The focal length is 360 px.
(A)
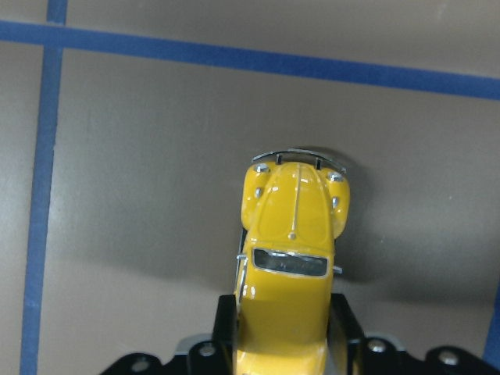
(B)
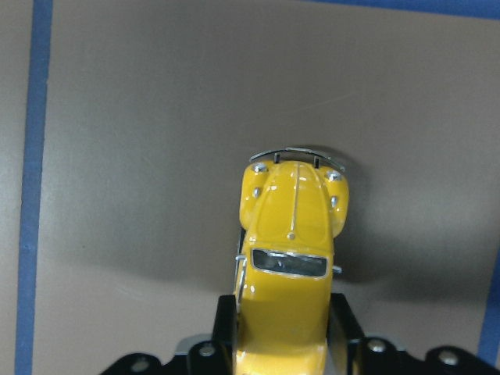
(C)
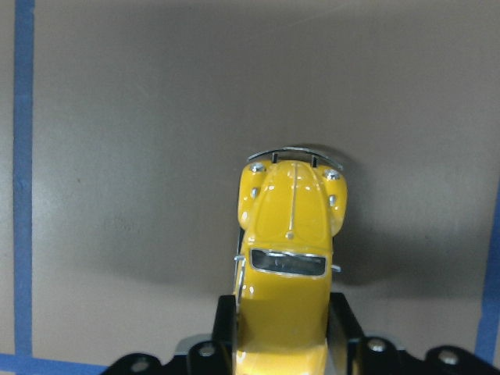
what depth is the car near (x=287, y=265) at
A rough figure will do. approx. 14 cm
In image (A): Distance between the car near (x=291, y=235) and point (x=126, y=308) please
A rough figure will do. approx. 11 cm
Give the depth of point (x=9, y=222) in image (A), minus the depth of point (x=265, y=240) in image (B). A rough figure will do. 5 cm
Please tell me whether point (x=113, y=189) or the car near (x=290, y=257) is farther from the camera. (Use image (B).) point (x=113, y=189)
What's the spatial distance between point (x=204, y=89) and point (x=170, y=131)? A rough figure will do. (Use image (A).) approx. 3 cm
